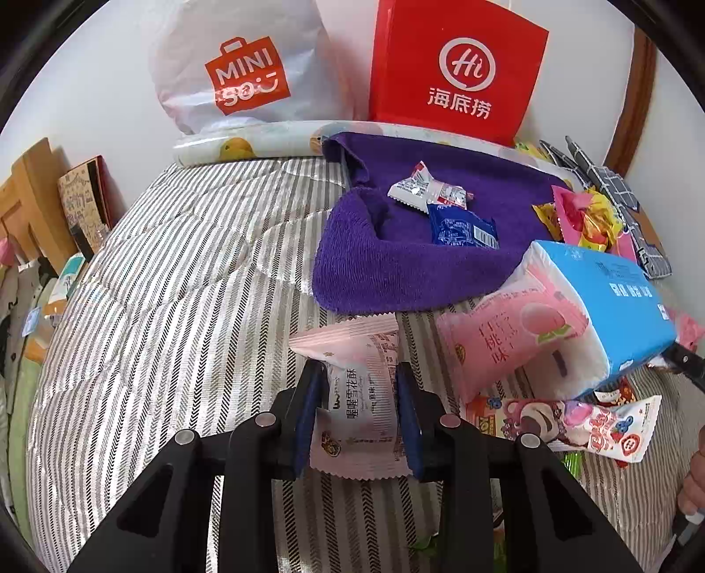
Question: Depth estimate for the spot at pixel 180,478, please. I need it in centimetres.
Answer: Looks like 5 centimetres.

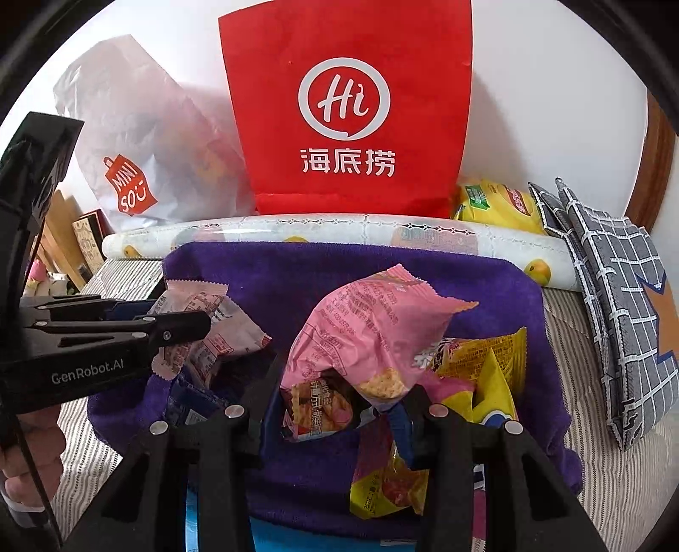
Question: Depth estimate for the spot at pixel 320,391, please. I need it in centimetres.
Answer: Looks like 9 centimetres.

